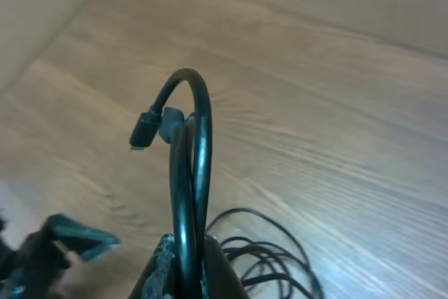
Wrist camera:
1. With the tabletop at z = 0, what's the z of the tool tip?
47 cm
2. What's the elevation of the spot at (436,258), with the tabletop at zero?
0 cm
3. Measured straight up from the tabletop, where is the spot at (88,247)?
23 cm
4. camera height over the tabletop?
57 cm
